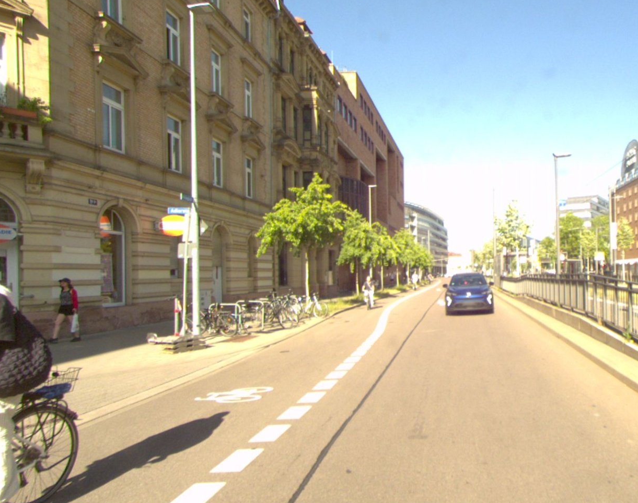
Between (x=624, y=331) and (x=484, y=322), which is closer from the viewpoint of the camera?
(x=624, y=331)

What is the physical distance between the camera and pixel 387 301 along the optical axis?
3044 centimetres

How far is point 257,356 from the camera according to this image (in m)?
11.5

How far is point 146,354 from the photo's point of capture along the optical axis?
12283 millimetres

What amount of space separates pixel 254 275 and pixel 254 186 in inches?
174

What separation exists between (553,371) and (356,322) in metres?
11.4

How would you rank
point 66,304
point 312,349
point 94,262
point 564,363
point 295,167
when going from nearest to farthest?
point 564,363, point 312,349, point 66,304, point 94,262, point 295,167

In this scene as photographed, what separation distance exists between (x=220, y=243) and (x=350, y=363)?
1441 cm

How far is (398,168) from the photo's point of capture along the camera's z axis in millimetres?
72006

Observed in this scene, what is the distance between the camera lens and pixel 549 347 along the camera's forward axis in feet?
29.8

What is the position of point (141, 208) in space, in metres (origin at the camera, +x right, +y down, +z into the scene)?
(-5.20, -1.32, 17.57)

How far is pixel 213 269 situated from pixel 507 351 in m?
14.8

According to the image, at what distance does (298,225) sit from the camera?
70.7ft

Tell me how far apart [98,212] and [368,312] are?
11.4 m

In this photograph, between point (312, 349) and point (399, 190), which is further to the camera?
point (399, 190)

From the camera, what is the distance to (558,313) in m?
11.5

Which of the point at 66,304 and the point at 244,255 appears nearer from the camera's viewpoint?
the point at 66,304

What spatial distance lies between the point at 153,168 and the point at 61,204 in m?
4.00

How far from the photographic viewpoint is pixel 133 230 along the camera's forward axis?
17.4 m

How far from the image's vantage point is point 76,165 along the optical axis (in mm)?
15334

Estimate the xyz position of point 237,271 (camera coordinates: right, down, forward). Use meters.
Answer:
(-3.26, 0.92, 23.38)

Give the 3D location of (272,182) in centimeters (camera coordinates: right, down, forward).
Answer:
(-205, -367, 2762)

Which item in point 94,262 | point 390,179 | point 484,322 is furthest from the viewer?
point 390,179
